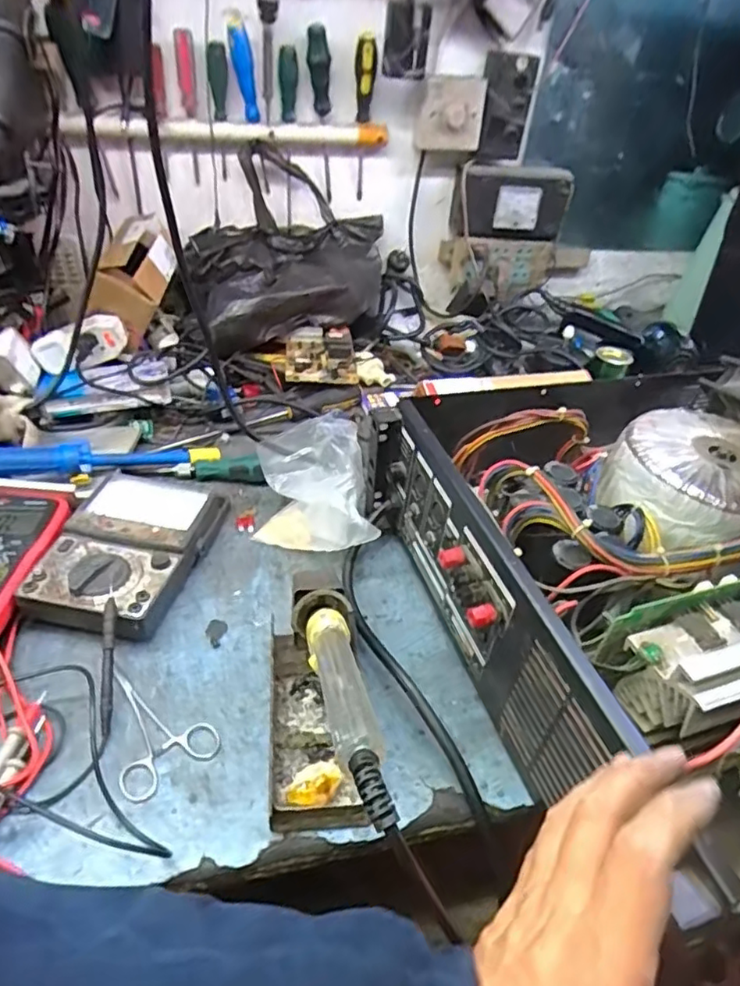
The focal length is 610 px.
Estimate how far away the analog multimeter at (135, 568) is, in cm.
56.0
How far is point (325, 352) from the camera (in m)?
0.825
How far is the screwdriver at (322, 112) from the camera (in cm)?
80.7
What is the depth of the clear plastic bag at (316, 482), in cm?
59.5
